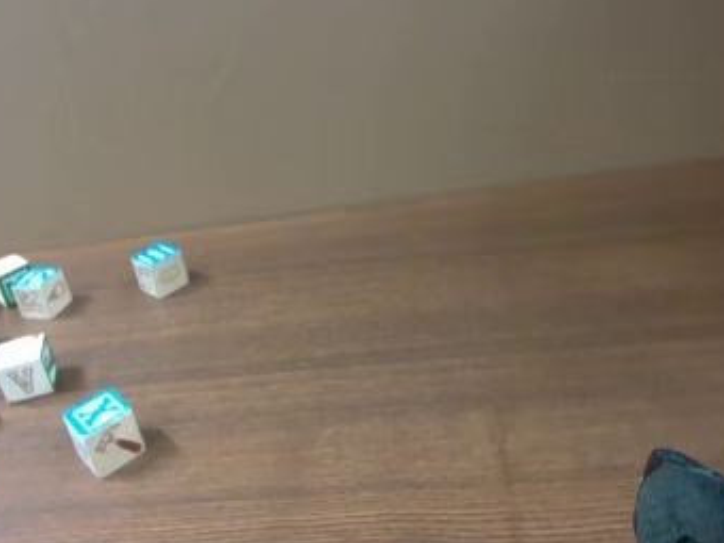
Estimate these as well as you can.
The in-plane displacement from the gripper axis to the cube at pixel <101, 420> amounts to 11 centimetres left and 17 centimetres down.
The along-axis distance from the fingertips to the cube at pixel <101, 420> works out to 21 centimetres.
